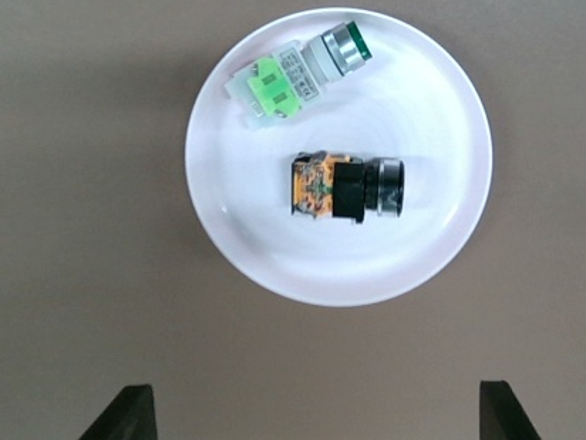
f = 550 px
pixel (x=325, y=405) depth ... 0.413 m
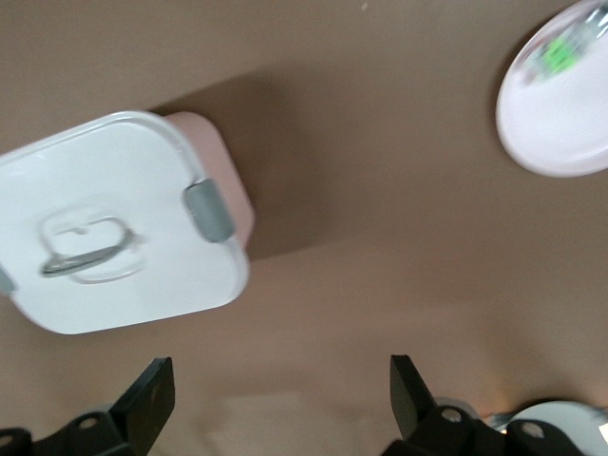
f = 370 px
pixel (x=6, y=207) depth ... 0.409 m
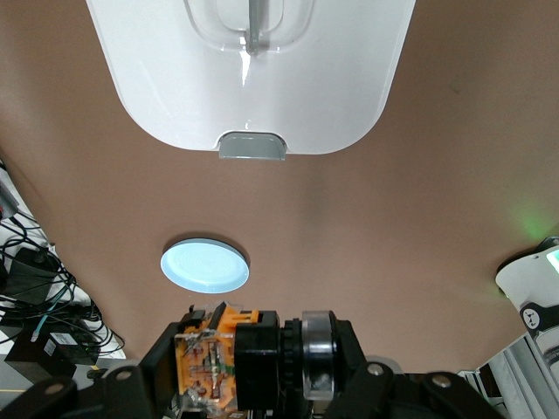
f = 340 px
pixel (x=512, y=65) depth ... 0.420 m
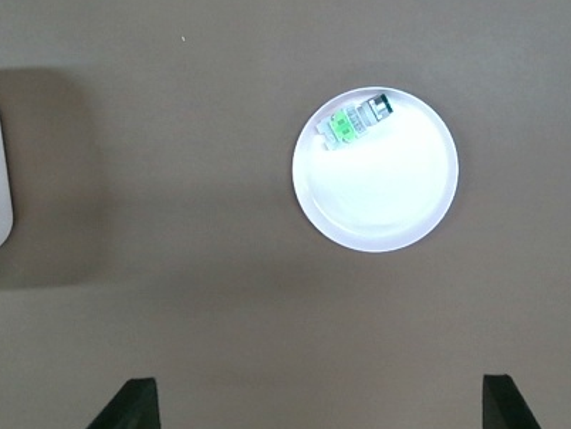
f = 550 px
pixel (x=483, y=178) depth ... 0.603 m
